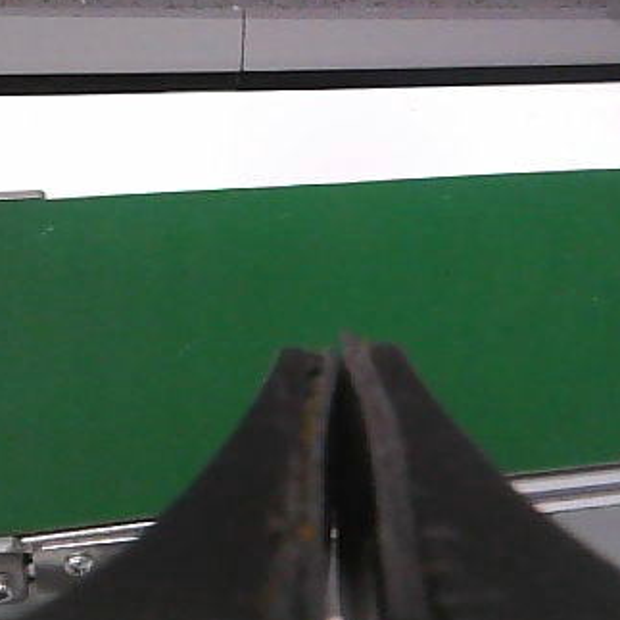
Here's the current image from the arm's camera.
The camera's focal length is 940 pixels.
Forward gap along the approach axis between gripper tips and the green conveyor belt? About 184 mm along the axis.
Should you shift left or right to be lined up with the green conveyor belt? Should be left.
